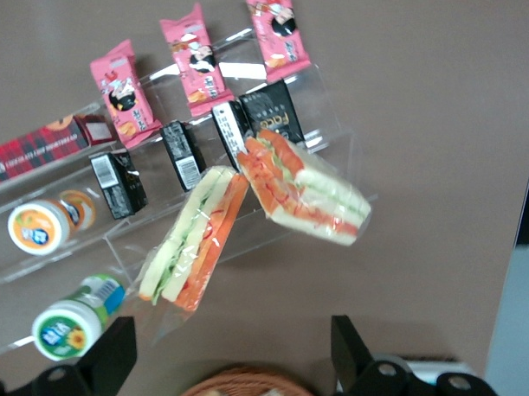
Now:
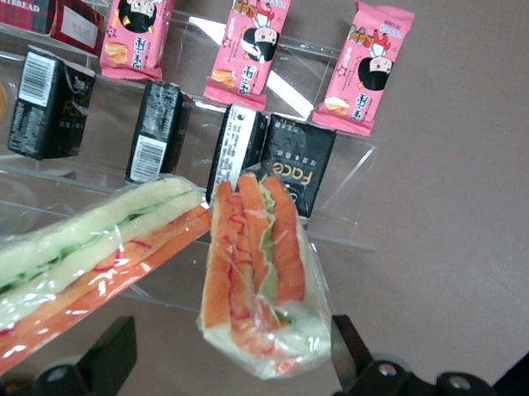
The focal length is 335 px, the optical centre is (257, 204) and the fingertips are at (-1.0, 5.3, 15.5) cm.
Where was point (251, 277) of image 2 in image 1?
[277, 180]
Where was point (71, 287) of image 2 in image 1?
[199, 250]
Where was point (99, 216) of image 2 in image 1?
[188, 210]
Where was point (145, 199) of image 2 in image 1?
[204, 189]
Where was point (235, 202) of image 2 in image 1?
[251, 157]
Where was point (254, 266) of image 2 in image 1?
[276, 175]
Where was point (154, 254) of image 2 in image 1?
[228, 213]
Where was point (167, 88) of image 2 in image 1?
[172, 125]
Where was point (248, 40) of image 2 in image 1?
[194, 63]
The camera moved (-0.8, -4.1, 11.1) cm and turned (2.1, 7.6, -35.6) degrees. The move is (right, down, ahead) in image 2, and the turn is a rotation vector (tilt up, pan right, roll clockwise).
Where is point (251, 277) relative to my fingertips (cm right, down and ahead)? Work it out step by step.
Match in image 1: (277, 180)
Lens distortion: small
Corrected for the turn = (277, 180) rotated by (-2.1, -7.6, 35.6) degrees = (242, 194)
Parallax in y = 194 - 277 = -83 px
Pixels from centre = 194 - 204 = -10 px
Depth = (focal length × move down - pixels from centre × move ahead) / parallax = (335 × (-4.1) - (-10) × 11.1) / (-83) = (-1373.5 - (-111)) / (-83) = -1262.5 / (-83) = 15.2 cm
Right of the camera = (x - centre x) × depth / focal length = (251 - 257) × 15.2 / 335 = -0.3 cm
Down from the camera = (y - centre y) × depth / focal length = (277 - 204) × 15.2 / 335 = 3.3 cm
Offset = (right, down, depth) - fingertips = (-0.3, 3.3, 15.2) - (-1.0, 5.3, 15.5) = (0.7, -2.0, -0.3) cm
Between the fingers? no
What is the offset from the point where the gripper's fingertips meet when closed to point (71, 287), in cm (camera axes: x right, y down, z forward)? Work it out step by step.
Match in image 1: (199, 250)
Lens distortion: small
Corrected for the turn = (199, 250) rotated by (-2.1, -7.6, 35.6) degrees = (134, 206)
Parallax in y = 206 - 287 = -81 px
Pixels from centre = 206 - 204 = 2 px
Depth = (focal length × move down - pixels from centre × move ahead) / parallax = (335 × (-4.1) - 2 × 11.1) / (-81) = (-1373.5 - 22.2) / (-81) = -1395.7 / (-81) = 17.2 cm
Right of the camera ≈ -9.7 cm
Down from the camera ≈ 4.3 cm
Offset = (right, down, depth) - fingertips = (-9.7, 4.3, 17.2) - (-1.0, 5.3, 15.5) = (-8.7, -1.0, 1.7) cm
Between the fingers? no
